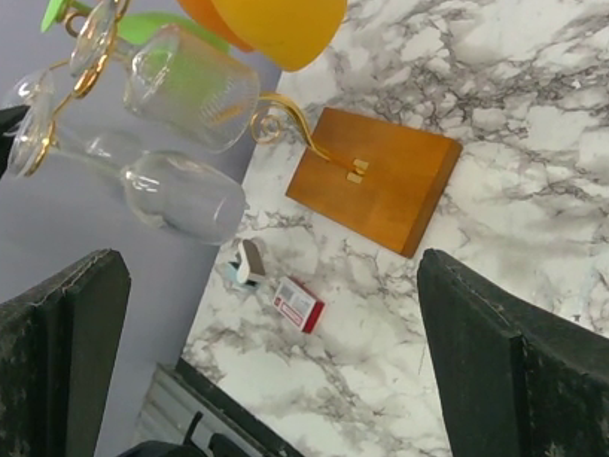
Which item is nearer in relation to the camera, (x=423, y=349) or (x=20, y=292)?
(x=423, y=349)

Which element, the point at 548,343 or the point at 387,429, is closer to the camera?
the point at 548,343

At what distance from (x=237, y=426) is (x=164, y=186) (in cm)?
35.3

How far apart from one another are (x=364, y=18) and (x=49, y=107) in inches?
18.18

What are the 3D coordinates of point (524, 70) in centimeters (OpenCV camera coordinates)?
(20.2, -14.5, 52.9)

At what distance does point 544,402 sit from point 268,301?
0.647m

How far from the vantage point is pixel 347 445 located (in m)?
0.561

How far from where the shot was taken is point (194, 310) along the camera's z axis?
34.76 inches

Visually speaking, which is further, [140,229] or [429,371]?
[140,229]

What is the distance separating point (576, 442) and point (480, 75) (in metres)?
0.547

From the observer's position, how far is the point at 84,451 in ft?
0.397

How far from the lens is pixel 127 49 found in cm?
37.2

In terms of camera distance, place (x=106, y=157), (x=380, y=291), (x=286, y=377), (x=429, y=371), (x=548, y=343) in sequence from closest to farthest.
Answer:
(x=548, y=343)
(x=106, y=157)
(x=429, y=371)
(x=380, y=291)
(x=286, y=377)

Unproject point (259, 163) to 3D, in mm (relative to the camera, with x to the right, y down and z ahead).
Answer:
(-64, -93, 822)

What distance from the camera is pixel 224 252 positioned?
2.711 feet

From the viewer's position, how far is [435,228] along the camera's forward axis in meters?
0.555

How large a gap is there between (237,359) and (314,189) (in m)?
0.232

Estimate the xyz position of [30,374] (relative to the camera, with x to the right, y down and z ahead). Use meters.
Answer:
(-0.045, 0.024, 0.096)

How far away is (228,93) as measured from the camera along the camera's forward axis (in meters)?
0.385

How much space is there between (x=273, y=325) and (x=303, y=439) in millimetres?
139

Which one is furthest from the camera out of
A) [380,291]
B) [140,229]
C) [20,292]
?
[140,229]

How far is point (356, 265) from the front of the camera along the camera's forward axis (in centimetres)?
61.9

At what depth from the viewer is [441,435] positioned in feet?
1.610
